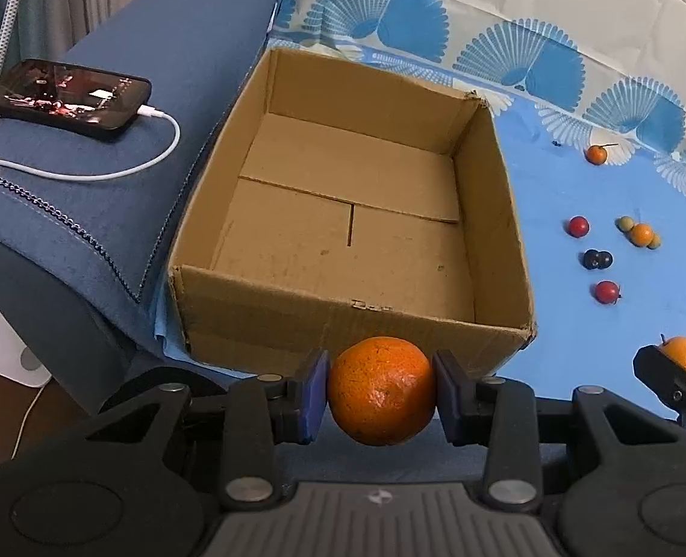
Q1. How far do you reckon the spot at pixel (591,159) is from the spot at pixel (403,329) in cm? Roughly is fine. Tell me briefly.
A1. roughly 61 cm

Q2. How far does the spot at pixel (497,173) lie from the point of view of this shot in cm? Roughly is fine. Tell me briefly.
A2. It's 45 cm away.

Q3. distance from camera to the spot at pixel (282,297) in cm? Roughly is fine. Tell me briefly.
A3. Roughly 30 cm from the viewpoint.

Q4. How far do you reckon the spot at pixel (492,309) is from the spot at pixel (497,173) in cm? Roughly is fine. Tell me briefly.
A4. Around 15 cm, point to point.

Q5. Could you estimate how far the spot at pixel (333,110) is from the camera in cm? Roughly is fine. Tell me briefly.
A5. I'd estimate 55 cm.

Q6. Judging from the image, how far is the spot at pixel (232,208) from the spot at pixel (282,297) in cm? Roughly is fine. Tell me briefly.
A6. Best guess: 20 cm.

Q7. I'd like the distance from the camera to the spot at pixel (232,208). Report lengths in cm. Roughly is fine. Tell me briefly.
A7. It's 46 cm away.

